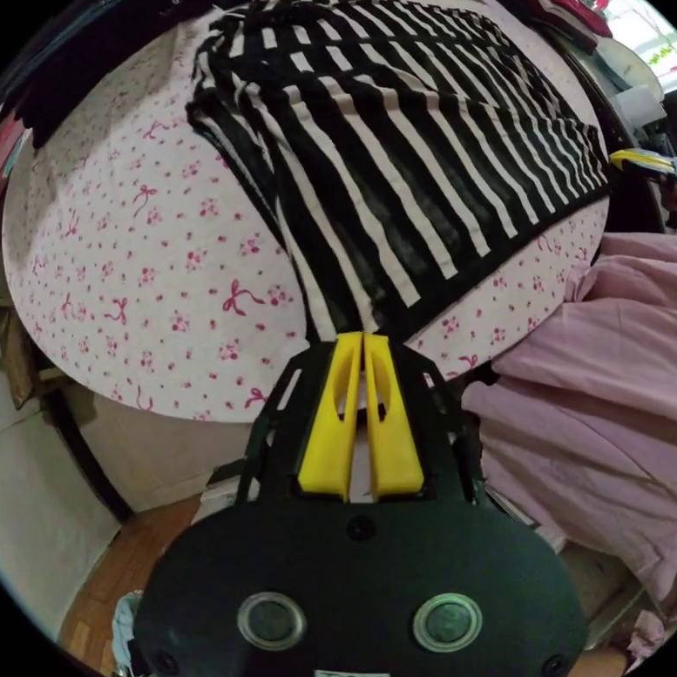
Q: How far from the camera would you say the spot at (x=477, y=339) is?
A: 9.3 inches from the camera.
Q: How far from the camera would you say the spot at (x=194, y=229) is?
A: 8.0 inches from the camera.
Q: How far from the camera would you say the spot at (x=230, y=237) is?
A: 8.1 inches from the camera.
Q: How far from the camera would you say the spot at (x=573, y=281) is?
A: 9.3 inches from the camera.
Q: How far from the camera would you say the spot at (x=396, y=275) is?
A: 8.5 inches from the camera.
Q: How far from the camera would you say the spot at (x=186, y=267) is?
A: 8.1 inches from the camera.
